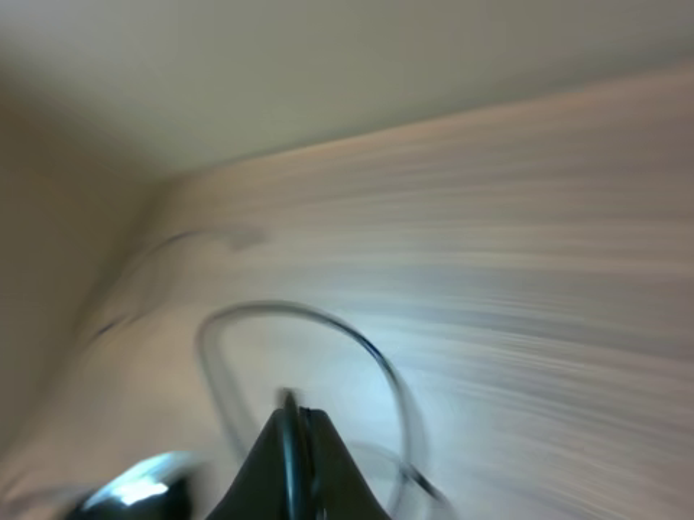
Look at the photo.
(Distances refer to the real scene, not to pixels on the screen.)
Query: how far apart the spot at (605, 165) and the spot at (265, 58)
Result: 37.6 centimetres
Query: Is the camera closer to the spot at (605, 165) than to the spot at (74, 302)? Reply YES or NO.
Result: YES
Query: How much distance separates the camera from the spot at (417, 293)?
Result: 41.3 centimetres
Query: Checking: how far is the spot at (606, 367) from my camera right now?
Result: 29.8 centimetres
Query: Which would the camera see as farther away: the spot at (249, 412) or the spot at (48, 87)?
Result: the spot at (48, 87)
